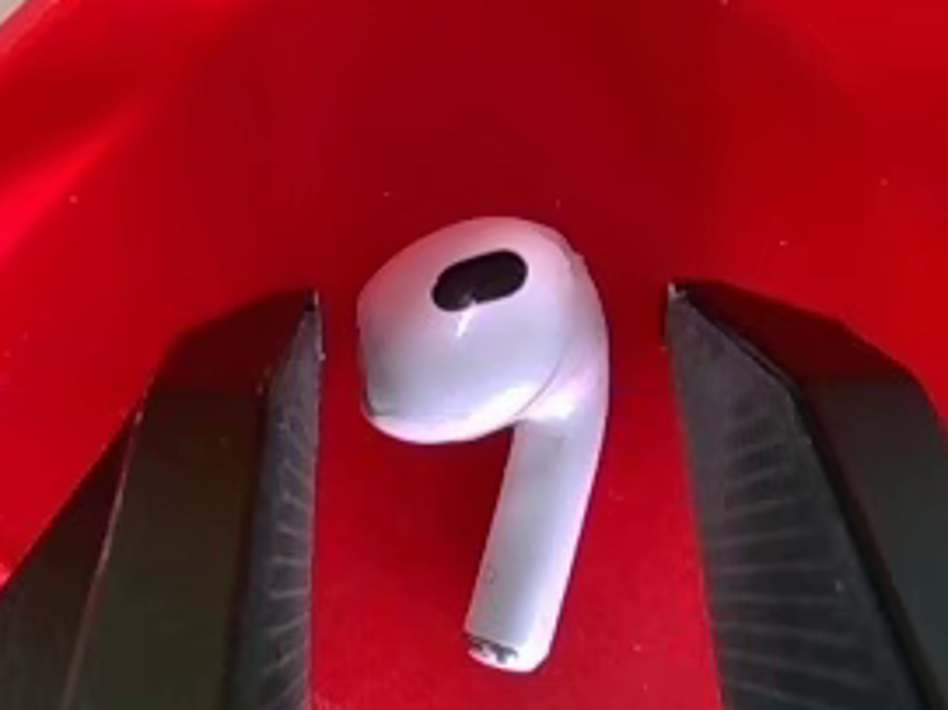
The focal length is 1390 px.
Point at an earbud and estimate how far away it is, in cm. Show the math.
Location: (480, 323)
Endpoints: (473, 223), (510, 669)
Apparent span = sqrt((510 - 473)^2 + (669 - 223)^2) = 448 px
Real span: about 3.4 cm
Depth = focal length * real span / apparent span = 1390 * 3.4 / 448 = 10.5 cm
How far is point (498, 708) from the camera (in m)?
0.11
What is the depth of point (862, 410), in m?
0.07
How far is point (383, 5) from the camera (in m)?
0.11
